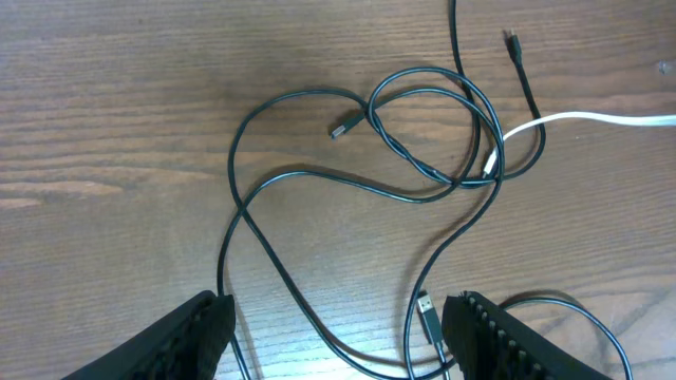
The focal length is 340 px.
The spot at pixel [67, 232] appears at a camera distance of 26.7 centimeters.
Seen from the camera, the spot at pixel [173, 170] lies at a depth of 28.6 centimeters.
The spot at pixel [412, 234] is at a depth of 30.5 centimeters.
Seen from the camera, the spot at pixel [91, 228] lies at a depth of 27.0 centimeters.
distance from the spot at pixel [437, 55] to the spot at pixel [91, 228] is roughly 34.3 centimeters
Measured from the camera, the farther of the spot at pixel [419, 42] and the spot at pixel [135, 355] is the spot at pixel [419, 42].
Along the camera's viewing axis, the spot at pixel [437, 55] is 33.7 centimeters out.
